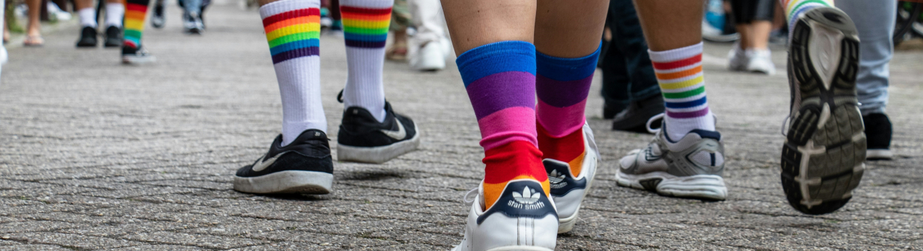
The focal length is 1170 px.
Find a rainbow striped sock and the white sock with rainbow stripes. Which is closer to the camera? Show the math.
Rainbow striped sock: at (504, 113), depth ≈ 113.7 cm
White sock with rainbow stripes: at (682, 90), depth ≈ 155.8 cm
Depths: 113.7 < 155.8
Closer: rainbow striped sock
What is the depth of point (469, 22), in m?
1.147
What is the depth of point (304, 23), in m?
1.480
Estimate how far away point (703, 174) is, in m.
1.557
